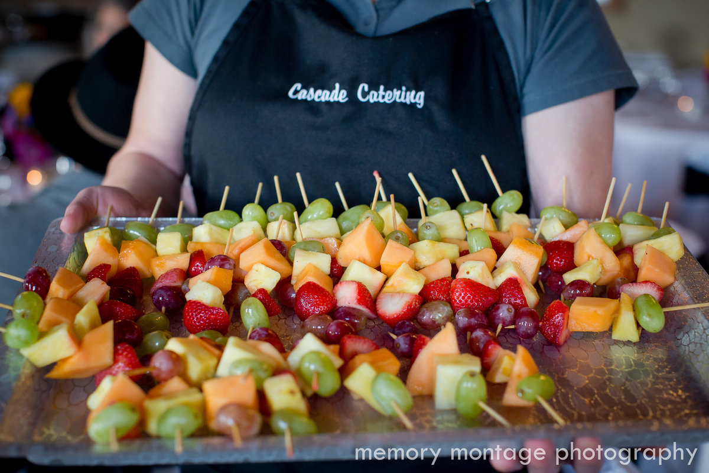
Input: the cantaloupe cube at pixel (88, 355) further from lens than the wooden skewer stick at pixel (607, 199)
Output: No.
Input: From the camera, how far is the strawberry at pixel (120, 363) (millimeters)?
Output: Estimated at 377 millimeters.
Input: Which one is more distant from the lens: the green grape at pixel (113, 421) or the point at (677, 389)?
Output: the point at (677, 389)
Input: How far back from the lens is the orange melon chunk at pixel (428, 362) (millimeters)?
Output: Somewhere near 388 millimeters.
